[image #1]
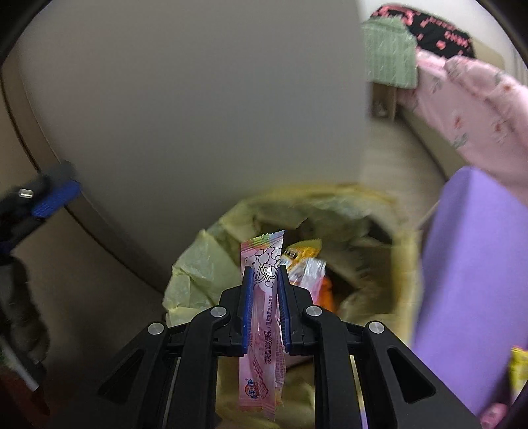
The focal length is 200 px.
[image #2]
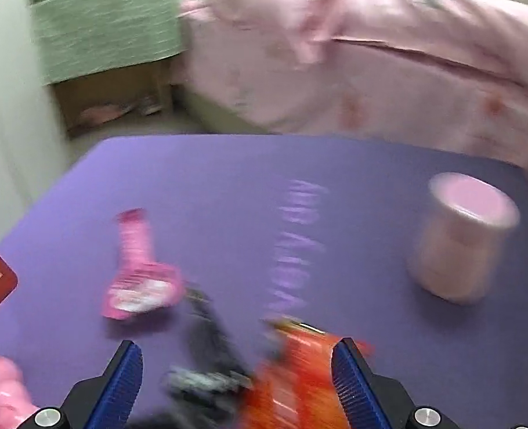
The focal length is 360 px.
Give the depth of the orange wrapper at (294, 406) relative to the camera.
13.8 centimetres
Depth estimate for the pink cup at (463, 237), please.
18.5 centimetres
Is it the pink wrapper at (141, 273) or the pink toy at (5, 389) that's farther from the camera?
The pink wrapper
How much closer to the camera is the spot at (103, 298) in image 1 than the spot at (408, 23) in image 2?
14.4 centimetres
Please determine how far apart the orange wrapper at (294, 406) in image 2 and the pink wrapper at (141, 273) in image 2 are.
12.7 centimetres
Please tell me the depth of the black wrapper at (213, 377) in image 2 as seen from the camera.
15.8 centimetres
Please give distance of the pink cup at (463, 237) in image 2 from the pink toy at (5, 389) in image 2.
27.5 centimetres
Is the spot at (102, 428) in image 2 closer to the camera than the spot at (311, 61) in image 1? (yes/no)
Yes
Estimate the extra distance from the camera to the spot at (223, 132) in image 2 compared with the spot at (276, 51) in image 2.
57.3 centimetres
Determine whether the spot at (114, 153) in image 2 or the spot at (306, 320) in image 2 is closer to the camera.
The spot at (306, 320) in image 2
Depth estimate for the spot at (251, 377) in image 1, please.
9.0 centimetres
